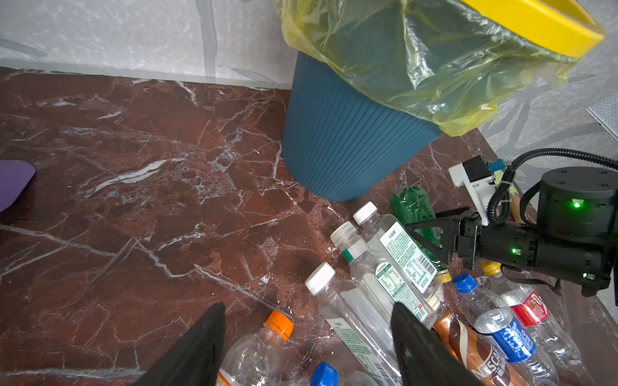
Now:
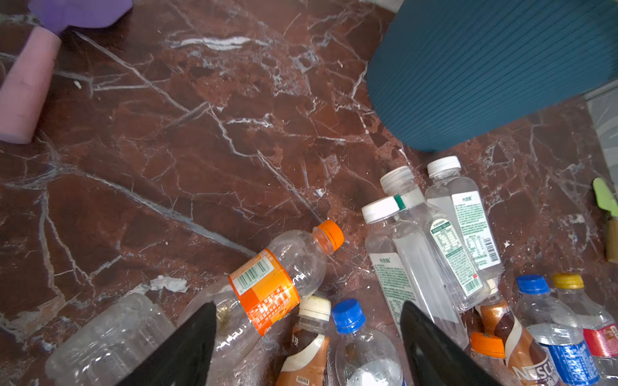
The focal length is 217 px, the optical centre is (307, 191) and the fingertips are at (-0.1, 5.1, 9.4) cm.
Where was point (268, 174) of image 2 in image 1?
[210, 284]
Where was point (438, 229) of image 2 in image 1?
[381, 273]
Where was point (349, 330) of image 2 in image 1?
out of view
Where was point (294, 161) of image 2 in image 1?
[233, 259]
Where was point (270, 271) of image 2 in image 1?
out of view
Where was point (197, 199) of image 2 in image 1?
[140, 344]
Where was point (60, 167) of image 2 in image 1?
out of view
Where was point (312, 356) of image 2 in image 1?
out of view
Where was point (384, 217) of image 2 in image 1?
[324, 286]
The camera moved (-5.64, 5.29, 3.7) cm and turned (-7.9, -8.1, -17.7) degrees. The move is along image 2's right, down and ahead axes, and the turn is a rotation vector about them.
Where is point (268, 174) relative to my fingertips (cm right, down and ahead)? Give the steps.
Same point in image 1: (210, 284)
Lens distortion: small, but non-square pixels can throw off triangulation
Estimated depth ≈ 26.3 cm
Right of the camera ≈ -4.7 cm
Down from the camera ≈ -1.9 cm
Offset = (right, down, depth) - fingertips = (-4.7, -1.9, 26.3) - (-0.1, 5.1, 9.4) = (-4.6, -7.0, 16.9) cm
Between the fingers? no
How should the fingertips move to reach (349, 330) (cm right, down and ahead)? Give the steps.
Same point in image 1: out of view, so can't triangulate
Estimated depth ≈ 20.6 cm
Right of the camera ≈ 4.0 cm
Down from the camera ≈ 12.3 cm
Offset = (right, down, depth) - fingertips = (4.0, 12.3, 20.6) - (-0.1, 5.1, 9.4) = (4.1, 7.2, 11.2) cm
Between the fingers? no
